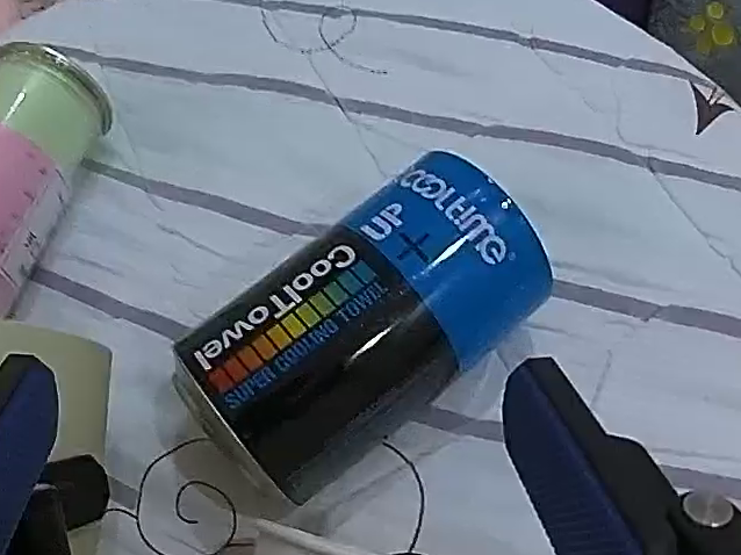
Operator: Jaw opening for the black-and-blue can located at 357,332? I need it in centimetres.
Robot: 5.9 centimetres
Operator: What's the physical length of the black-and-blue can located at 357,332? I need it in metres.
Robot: 0.110 metres
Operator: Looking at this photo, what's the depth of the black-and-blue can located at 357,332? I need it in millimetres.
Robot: 194 millimetres
